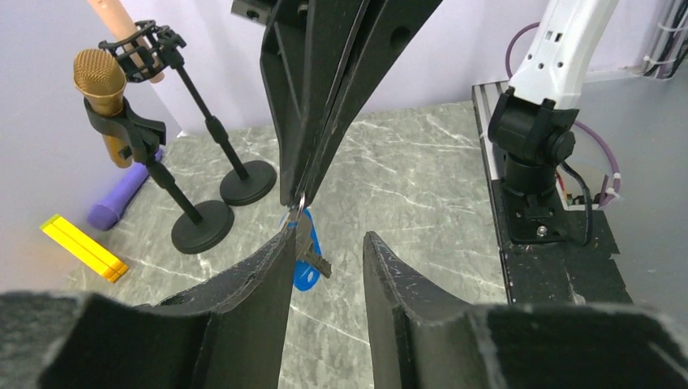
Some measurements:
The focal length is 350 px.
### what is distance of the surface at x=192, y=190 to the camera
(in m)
0.697 meters from the camera.

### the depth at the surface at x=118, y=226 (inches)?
Maybe 26.4 inches.

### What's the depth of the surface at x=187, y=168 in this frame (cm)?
Roughly 75.6 centimeters.

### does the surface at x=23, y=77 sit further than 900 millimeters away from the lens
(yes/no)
No.

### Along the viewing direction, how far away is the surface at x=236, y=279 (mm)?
90 millimeters from the camera.

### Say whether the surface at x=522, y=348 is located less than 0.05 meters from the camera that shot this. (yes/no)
Yes.

